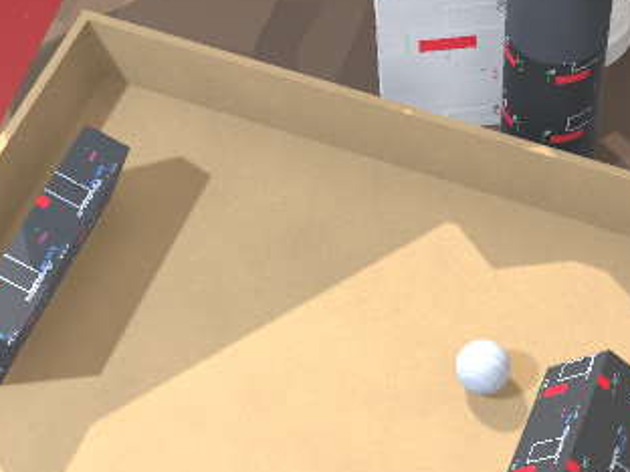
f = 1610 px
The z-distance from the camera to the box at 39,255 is 1.155 m.
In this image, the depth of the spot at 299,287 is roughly 1.227 m.
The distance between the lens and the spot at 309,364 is 1.190 m.
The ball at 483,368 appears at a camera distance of 1.135 m.
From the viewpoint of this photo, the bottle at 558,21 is 1.109 m away.
